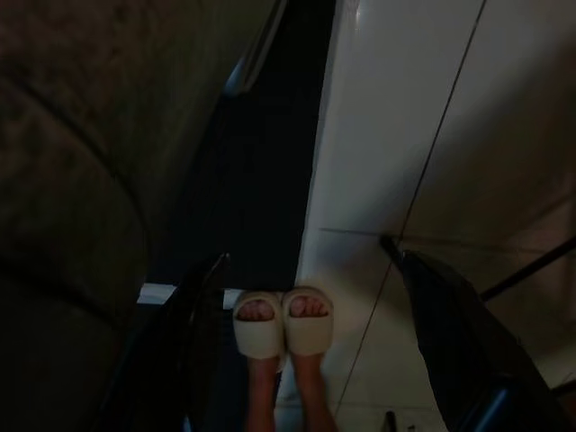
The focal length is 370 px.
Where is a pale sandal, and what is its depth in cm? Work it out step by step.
Location: (309, 333)
Endpoints: (307, 287), (307, 355)
Apparent size = 355 - 287 = 68 px
Actual size: about 13.2 cm
Depth = focal length * actual size / apparent size = 370 * 13.2 / 68 = 71.8 cm
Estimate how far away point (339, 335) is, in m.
0.771
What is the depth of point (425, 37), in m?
0.483
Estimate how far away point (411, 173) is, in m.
0.585
